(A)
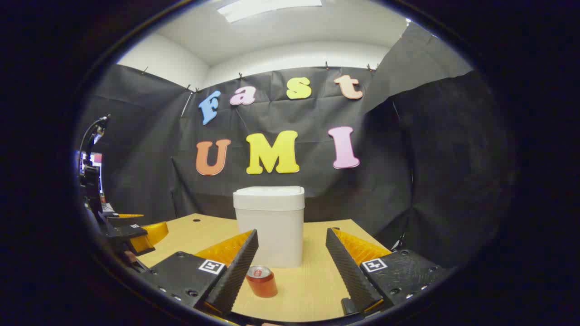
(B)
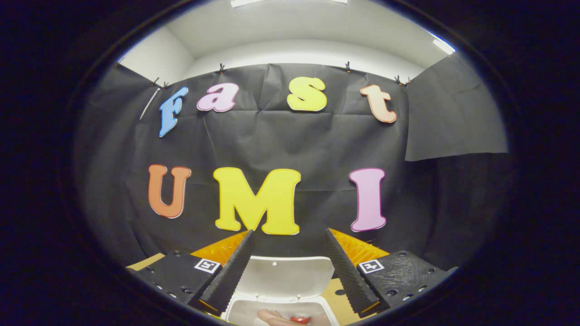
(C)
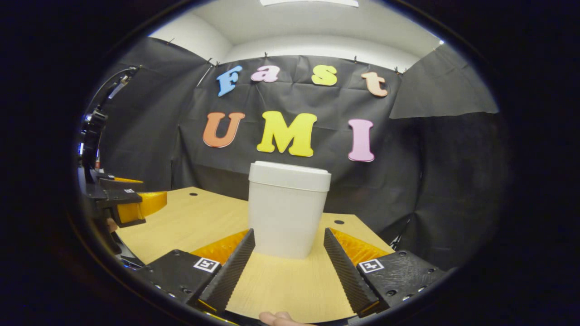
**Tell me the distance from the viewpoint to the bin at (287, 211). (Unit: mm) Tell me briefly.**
Roughly 325 mm from the viewpoint.

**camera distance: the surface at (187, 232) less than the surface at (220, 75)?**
Yes.

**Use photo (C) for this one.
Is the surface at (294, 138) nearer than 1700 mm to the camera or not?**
Yes.

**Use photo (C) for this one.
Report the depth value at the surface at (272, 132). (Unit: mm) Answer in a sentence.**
I'd estimate 889 mm.

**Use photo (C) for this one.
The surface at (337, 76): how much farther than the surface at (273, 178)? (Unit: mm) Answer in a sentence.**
The surface at (337, 76) is farther by 529 mm.

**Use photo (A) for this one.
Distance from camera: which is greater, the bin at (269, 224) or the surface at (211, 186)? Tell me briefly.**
the surface at (211, 186)

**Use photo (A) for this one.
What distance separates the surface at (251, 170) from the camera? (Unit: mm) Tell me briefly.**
About 939 mm from the camera.

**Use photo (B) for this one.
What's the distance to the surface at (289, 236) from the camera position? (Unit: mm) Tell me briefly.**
Looks like 512 mm.

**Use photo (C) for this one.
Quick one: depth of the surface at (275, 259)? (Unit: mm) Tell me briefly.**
Roughly 333 mm from the viewpoint.

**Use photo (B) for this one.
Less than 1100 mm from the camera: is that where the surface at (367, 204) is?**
Yes.

